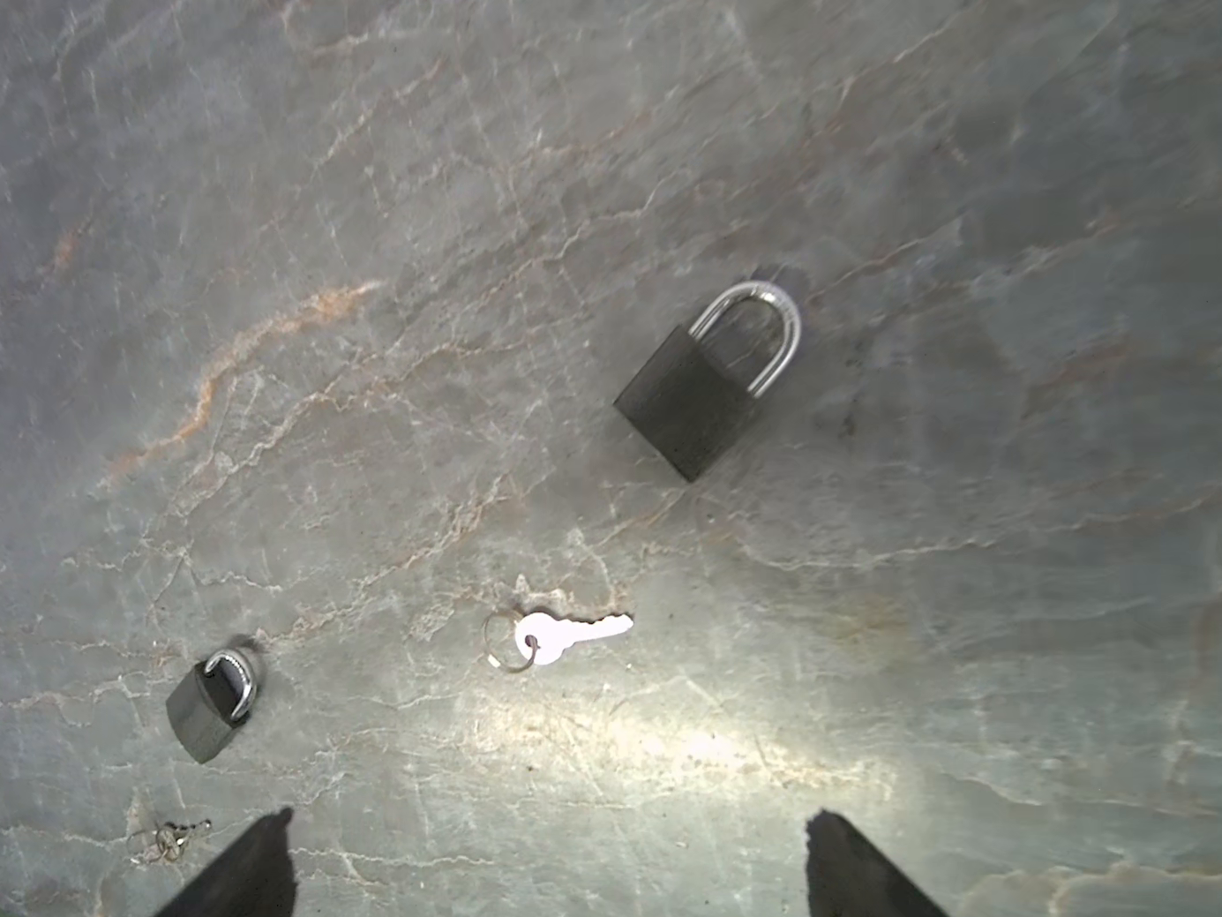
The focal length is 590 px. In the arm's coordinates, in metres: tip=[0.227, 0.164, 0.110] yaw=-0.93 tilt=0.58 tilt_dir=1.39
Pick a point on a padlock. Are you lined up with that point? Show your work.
Padlock: pixel (690, 409)
Spot straight below the gripper: (671, 666)
Offset right in the image: about 0.007 m
Offset up in the image: about 0.072 m
Image right, in the arm's axes = (cos(yaw), sin(yaw)) = (cos(-0.93), sin(-0.93)) = (0.598, -0.802)
Image up, in the arm's axes = (-sin(yaw), cos(yaw)) = (0.802, 0.598)
Move = offset right * image right + offset up * image up = 0.007 * (0.598, -0.802) + 0.072 * (0.802, 0.598) = (0.062, 0.037) m
Goal = tip + move = (0.227, 0.164) + (0.062, 0.037) = (0.289, 0.201) m
Length of the move = sqrt(0.062^2 + 0.037^2) = 0.072 m
Lined up (within 0.02 m)? 0.072 >= 0.02, so no
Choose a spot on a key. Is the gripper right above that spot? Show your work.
Key: pixel (543, 634)
Spot straight below the gripper: (671, 666)
Offset right in the image: about -0.042 m
Offset up in the image: about 0.005 m
Image right, in the arm's axes = (cos(yaw), sin(yaw)) = (cos(-0.93), sin(-0.93)) = (0.598, -0.802)
Image up, in the arm's axes = (-sin(yaw), cos(yaw)) = (0.802, 0.598)
Move = offset right * image right + offset up * image up = -0.042 * (0.598, -0.802) + 0.005 * (0.802, 0.598) = (-0.021, 0.037) m
Goal = tip + move = (0.227, 0.164) + (-0.021, 0.037) = (0.206, 0.201) m
Length of the move = sqrt((-0.021)^2 + 0.037^2) = 0.043 m
Lined up (within 0.02 m)? 0.043 >= 0.02, so no
